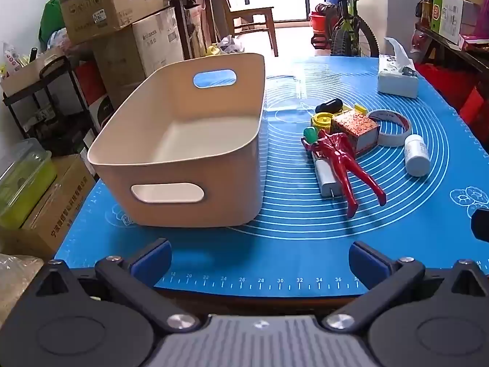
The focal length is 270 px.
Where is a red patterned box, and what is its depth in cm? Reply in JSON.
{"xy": [358, 129], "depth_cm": 36.3}
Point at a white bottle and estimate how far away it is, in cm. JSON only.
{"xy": [417, 155], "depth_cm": 31.5}
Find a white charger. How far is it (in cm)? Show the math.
Location: (325, 176)
Opposite edges: (322, 157), (332, 197)
Size in pixels = √((332 − 322)² + (197 − 157)²) = 41 px
Physical size ≈ 5.3 cm
Distance from the camera = focal length × physical size / size in pixels = 270 × 5.3 / 41 = 34.9 cm
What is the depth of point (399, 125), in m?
0.427
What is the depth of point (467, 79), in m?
0.880
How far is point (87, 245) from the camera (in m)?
0.304
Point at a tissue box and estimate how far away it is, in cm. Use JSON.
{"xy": [398, 76], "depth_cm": 47.8}
